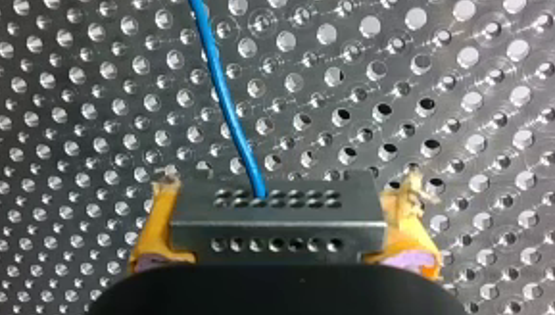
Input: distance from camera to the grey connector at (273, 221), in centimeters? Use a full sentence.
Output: The grey connector at (273, 221) appears at a camera distance of 11.2 centimeters.
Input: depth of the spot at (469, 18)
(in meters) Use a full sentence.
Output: From where the picture was taken, the spot at (469, 18) is about 0.248 meters away.
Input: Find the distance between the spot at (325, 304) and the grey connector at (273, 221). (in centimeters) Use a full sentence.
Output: The spot at (325, 304) and the grey connector at (273, 221) are 3.3 centimeters apart.
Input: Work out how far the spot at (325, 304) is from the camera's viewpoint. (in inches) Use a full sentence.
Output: Measured from the camera, the spot at (325, 304) is 3.2 inches away.
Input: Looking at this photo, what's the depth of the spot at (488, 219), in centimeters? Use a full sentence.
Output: From the viewpoint of this photo, the spot at (488, 219) is 27.9 centimeters away.
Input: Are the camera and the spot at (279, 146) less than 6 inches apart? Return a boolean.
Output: False
